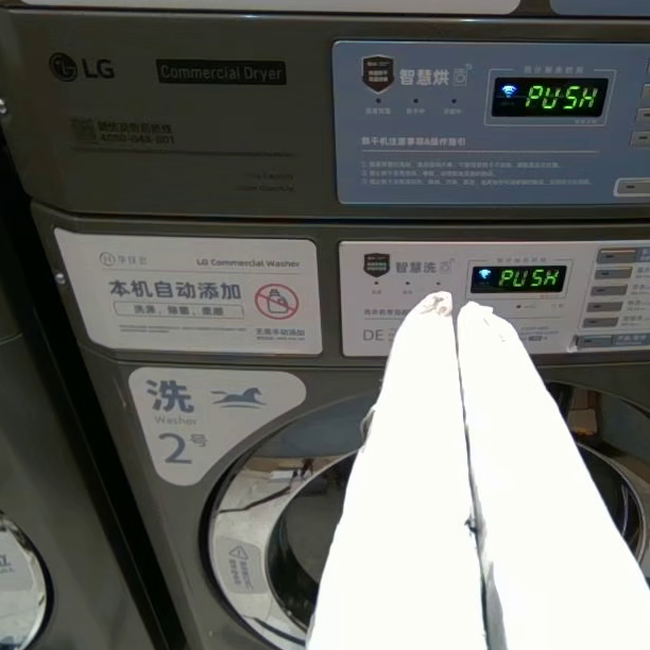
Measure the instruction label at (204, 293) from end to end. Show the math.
True size ≈ 18.4 cm
Edges: (73, 288), (319, 299)
Size in pixels = sqrt((319 - 73)^2 + (299 - 288)^2) = 246 px
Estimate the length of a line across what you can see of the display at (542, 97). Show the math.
True size ≈ 7.0 cm
Edges: (493, 97), (605, 97)
Size in pixels = 605 - 493 = 112 px
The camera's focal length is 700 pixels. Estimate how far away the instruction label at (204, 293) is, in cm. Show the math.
Depth = focal length * true size / size in pixels = 700 * 18.4 / 246 = 52.4 cm
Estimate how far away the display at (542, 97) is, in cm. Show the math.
Depth = focal length * true size / size in pixels = 700 * 7.0 / 112 = 43.8 cm
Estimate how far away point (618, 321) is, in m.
0.54
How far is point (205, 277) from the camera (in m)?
0.51
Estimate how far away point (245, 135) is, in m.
0.43
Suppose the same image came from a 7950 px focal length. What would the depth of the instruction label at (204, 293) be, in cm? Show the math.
Depth = focal length * true size / size in pixels = 7950 * 18.4 / 246 = 594.6 cm
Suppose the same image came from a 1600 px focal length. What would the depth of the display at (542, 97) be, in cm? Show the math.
Depth = focal length * true size / size in pixels = 1600 * 7.0 / 112 = 100.0 cm
